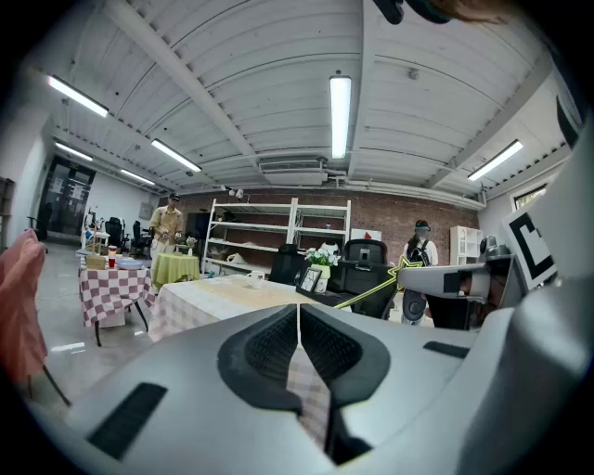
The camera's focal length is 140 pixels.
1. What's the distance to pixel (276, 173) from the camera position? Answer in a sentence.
Pixel (276, 173) appears at a camera distance of 275 centimeters.
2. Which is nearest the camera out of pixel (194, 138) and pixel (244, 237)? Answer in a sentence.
Of pixel (194, 138) and pixel (244, 237), nearest the camera position is pixel (194, 138).
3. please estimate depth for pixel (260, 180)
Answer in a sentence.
Pixel (260, 180) is at a depth of 355 centimeters.
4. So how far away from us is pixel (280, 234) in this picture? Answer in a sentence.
Pixel (280, 234) appears at a camera distance of 311 centimeters.
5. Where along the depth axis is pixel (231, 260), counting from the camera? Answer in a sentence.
The camera depth at pixel (231, 260) is 274 centimeters.
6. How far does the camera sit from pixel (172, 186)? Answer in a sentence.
The z-distance from the camera to pixel (172, 186) is 413 centimeters.
